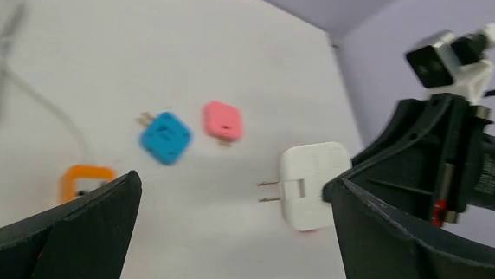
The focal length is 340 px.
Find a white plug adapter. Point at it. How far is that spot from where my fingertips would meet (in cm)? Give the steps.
Where the fingertips would meet: pixel (235, 183), depth ≈ 14.9 cm
White plug adapter: pixel (312, 165), depth ≈ 25.2 cm
Ahead = object depth - fingertip depth = 25.2 - 14.9 = 10.3 cm
Right of the fingertips ≈ 5.3 cm
Down from the fingertips ≈ -0.2 cm
Total distance = √(ahead² + right² + down²) = √(10.3² + 5.3² + (-0.2)²) = 11.6 cm
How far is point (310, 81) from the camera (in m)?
0.778
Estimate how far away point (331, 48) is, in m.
0.916
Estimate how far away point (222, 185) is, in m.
0.502
